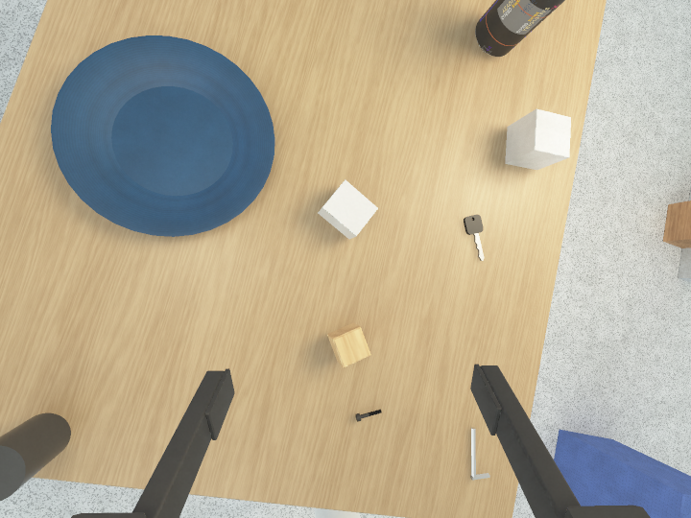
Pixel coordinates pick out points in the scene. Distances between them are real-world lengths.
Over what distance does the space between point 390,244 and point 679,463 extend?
2.23m

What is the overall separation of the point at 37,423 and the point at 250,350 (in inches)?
6.79

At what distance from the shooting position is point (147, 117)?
0.32 metres

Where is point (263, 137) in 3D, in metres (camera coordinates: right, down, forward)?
(-0.081, -0.120, 0.331)

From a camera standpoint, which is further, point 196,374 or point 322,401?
point 322,401

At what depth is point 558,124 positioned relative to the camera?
1.231 ft

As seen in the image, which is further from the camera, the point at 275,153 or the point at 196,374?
the point at 275,153

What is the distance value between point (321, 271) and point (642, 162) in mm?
2042

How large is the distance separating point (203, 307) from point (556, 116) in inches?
16.85

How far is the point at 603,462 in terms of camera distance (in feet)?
4.15

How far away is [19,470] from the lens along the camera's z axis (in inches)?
9.37

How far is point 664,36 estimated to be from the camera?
5.693 ft

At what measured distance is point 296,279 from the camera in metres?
0.35

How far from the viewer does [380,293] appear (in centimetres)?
36.7

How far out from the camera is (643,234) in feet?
5.37

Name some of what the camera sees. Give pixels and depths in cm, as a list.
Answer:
- bolt [367,414]: 35.1 cm
- cylinder [30,450]: 24.7 cm
- block [347,210]: 33.1 cm
- plate [162,135]: 32.0 cm
- cube [348,344]: 32.5 cm
- hex key [473,459]: 37.8 cm

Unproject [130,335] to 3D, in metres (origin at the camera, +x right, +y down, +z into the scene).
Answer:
(-0.198, 0.070, 0.309)
